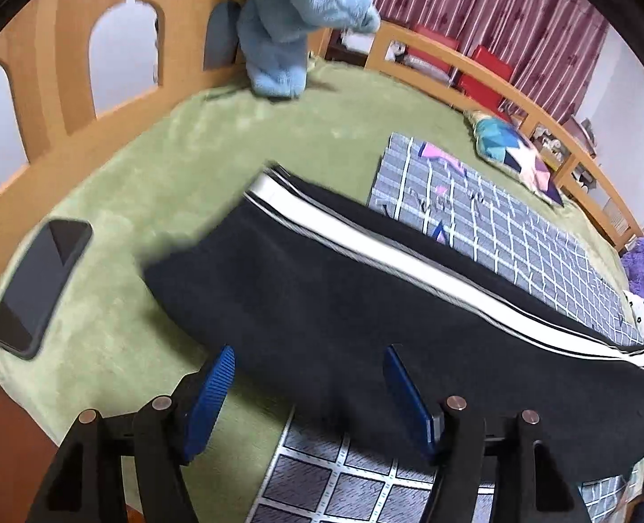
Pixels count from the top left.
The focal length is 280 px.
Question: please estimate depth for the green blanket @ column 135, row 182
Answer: 250 mm.

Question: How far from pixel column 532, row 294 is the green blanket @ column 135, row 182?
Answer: 558 mm.

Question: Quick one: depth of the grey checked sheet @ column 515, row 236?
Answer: 389 mm.

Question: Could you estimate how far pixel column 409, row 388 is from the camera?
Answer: 81 mm.

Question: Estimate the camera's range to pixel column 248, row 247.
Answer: 221 mm.

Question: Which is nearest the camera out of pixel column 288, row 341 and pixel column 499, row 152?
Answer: Pixel column 288, row 341.

